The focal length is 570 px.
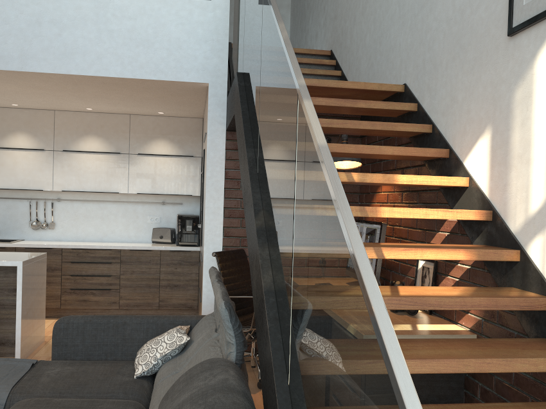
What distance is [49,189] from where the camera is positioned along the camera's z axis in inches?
264

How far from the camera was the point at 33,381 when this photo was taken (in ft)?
9.83

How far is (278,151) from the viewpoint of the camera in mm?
2168

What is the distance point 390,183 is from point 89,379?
1.92 m

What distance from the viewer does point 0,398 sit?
110 inches

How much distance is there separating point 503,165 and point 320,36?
4.54 metres

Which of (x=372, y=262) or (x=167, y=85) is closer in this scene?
(x=372, y=262)

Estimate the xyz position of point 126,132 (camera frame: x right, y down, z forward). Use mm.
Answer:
(-1747, -856, 6814)

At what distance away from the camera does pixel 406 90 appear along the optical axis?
13.1ft

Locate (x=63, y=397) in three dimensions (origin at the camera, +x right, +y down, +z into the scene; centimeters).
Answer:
(-105, 97, 286)

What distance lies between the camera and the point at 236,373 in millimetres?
2143

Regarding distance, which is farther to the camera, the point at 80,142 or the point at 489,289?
the point at 80,142

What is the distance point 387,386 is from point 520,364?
4.35ft

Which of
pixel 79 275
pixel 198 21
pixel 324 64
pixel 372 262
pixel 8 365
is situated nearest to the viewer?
pixel 8 365

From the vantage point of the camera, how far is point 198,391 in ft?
6.33

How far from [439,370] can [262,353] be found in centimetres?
63

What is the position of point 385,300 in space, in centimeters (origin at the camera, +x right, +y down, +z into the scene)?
(44, 37, 220)

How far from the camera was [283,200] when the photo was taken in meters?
2.01

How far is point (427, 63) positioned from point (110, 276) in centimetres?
439

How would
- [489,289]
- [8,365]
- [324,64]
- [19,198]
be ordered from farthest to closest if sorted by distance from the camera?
[19,198] → [324,64] → [8,365] → [489,289]

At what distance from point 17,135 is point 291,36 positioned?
14.4ft

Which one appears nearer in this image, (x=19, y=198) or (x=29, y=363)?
(x=29, y=363)

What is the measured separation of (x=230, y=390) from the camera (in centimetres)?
189
